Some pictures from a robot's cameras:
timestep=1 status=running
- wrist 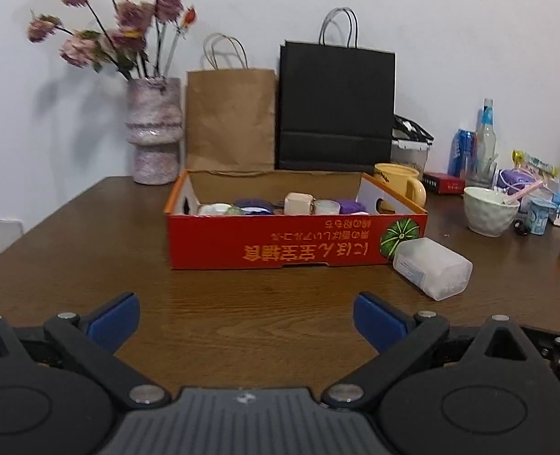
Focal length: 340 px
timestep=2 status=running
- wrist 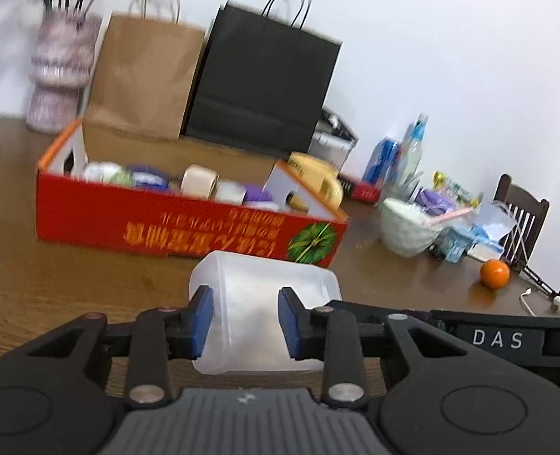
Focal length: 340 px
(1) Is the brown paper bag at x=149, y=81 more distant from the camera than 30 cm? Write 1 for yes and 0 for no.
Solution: 1
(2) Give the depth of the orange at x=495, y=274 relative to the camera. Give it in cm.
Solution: 55.6
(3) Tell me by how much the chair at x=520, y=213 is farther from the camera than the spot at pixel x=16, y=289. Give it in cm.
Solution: 88.3
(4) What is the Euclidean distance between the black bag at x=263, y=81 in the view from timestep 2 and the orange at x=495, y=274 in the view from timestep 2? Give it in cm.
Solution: 58.5
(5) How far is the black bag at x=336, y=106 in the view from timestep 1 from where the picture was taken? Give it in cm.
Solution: 69.0
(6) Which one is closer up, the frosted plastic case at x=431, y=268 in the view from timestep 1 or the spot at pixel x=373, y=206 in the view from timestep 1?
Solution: frosted plastic case at x=431, y=268 in the view from timestep 1
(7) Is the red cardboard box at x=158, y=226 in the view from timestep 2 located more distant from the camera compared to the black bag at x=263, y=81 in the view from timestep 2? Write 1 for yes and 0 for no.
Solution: 0
